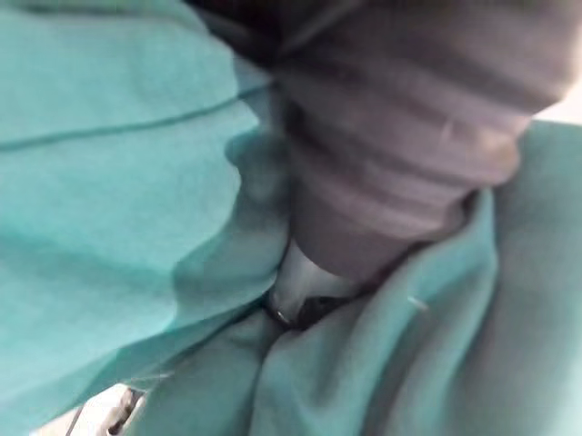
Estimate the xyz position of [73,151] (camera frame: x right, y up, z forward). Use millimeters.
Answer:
(-54, 18, 65)

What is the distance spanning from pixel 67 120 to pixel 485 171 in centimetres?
10.0

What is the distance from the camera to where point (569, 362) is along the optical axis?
74 millimetres

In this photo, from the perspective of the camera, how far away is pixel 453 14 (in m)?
0.062

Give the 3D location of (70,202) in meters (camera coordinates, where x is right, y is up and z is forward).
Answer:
(-0.059, 0.006, 0.071)

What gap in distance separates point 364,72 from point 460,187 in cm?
4.1

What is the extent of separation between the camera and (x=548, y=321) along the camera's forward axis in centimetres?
7.8

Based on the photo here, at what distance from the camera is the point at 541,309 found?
0.263 feet

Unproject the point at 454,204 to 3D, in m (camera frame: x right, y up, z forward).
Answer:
(0.044, 0.006, 0.076)

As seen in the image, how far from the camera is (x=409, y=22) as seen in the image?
2.58 inches

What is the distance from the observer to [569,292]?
8.9cm

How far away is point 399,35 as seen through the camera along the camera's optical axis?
0.069 m

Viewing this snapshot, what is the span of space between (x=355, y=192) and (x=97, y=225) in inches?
2.91

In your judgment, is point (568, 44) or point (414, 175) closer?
point (568, 44)

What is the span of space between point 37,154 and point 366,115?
8.5 cm

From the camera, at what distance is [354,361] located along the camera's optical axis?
2.54 inches

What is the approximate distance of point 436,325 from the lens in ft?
0.253

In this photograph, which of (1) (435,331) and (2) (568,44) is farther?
(1) (435,331)

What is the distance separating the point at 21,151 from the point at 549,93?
12.0 centimetres
